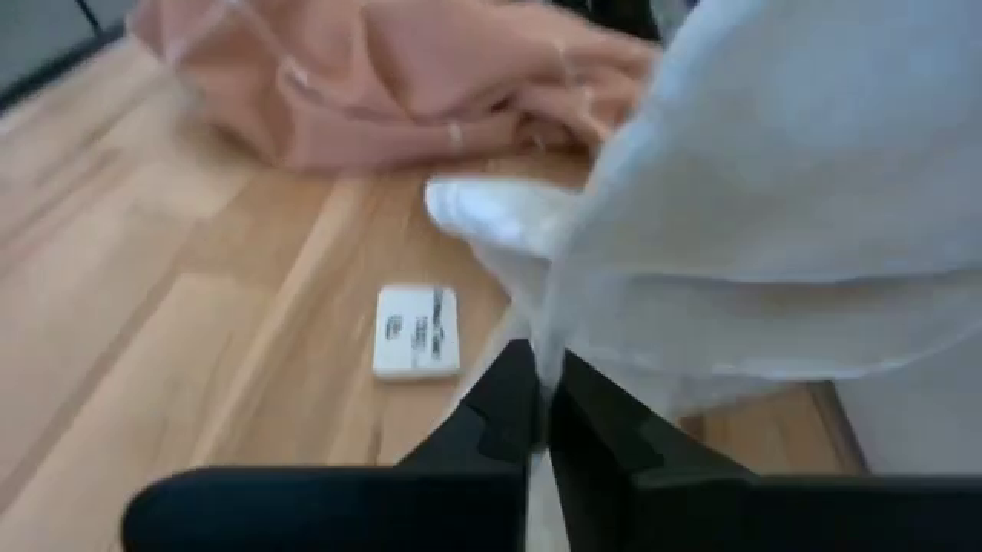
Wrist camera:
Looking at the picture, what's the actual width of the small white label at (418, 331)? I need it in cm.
~3.5 centimetres

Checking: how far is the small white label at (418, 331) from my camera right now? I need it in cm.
~21.1 centimetres

